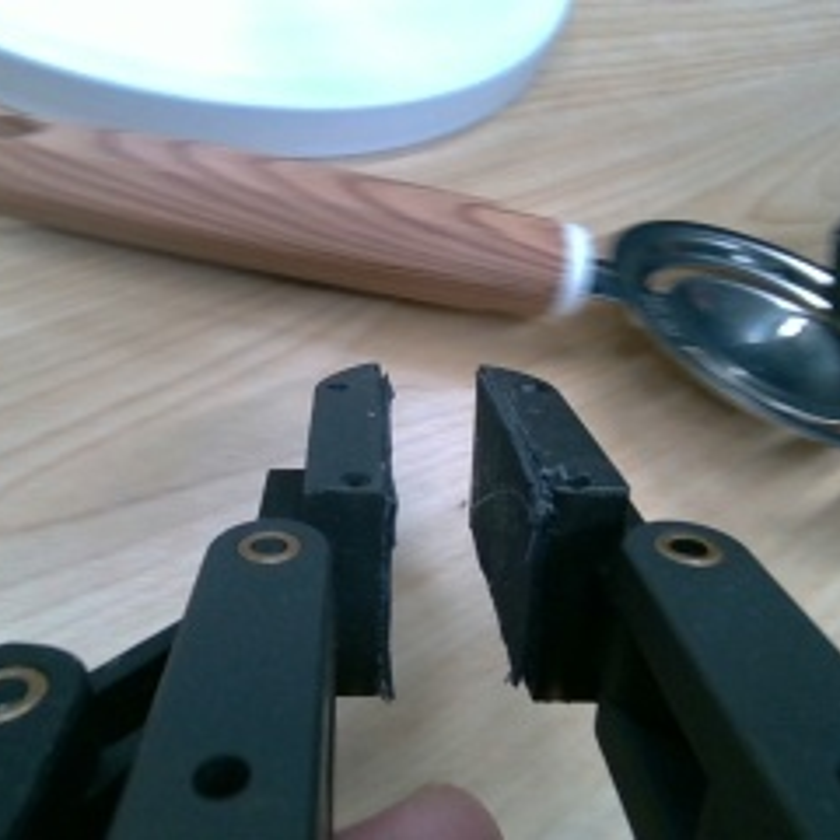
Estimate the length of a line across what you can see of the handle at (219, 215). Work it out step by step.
Real size ≈ 1.8 cm
Endpoints: (210, 261), (232, 151)
Size in pixels = √((232 − 210)² + (261 − 151)²) = 112 px
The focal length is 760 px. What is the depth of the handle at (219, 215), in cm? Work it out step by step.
Distance from the camera = focal length × real size ÷ size in pixels = 760 × 1.8 ÷ 112 = 12.2 cm
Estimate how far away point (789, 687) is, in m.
0.054
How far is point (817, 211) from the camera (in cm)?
19.7
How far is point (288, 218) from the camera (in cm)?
12.5
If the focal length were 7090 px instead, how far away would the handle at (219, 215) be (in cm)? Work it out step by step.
Distance from the camera = focal length × real size ÷ size in pixels = 7090 × 1.8 ÷ 112 = 113.9 cm
